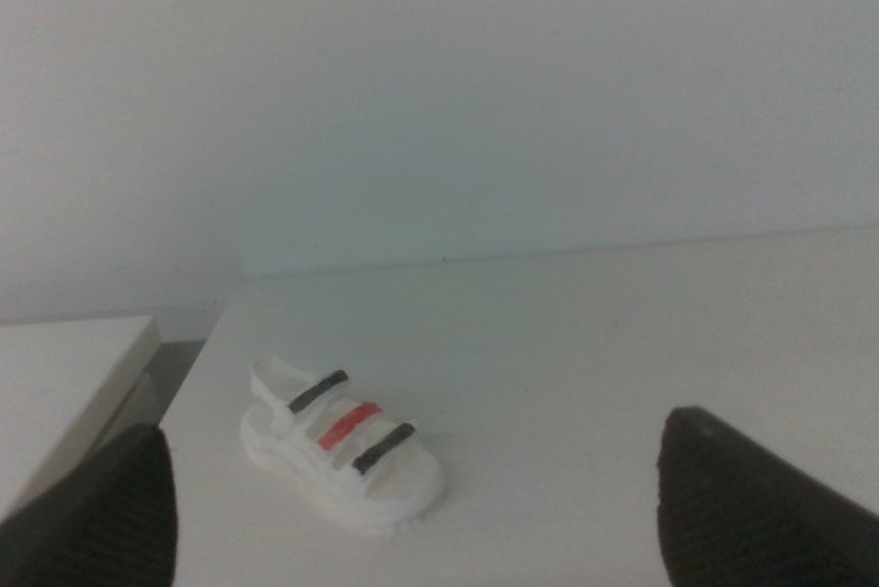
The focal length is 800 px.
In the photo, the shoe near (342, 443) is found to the left of the gripper.
